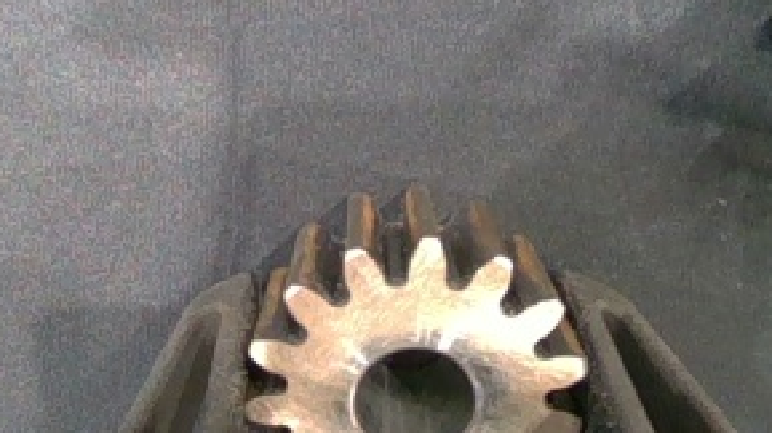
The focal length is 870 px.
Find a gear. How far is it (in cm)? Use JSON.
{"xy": [420, 346], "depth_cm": 10.2}
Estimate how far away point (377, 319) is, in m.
0.10
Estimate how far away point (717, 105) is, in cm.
11.2
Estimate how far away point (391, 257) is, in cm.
10.8
